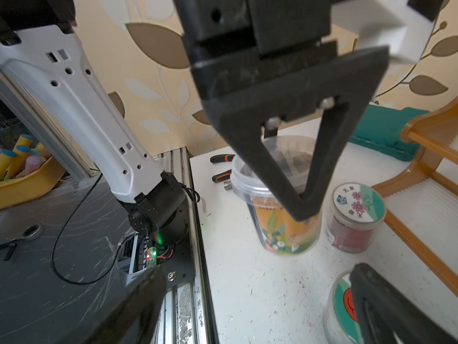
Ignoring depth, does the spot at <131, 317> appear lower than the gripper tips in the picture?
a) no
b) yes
b)

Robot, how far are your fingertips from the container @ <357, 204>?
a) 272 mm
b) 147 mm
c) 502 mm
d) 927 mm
a)

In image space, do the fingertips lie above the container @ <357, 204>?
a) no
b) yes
a)

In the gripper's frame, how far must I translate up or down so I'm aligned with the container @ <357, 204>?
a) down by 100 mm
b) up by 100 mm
a)

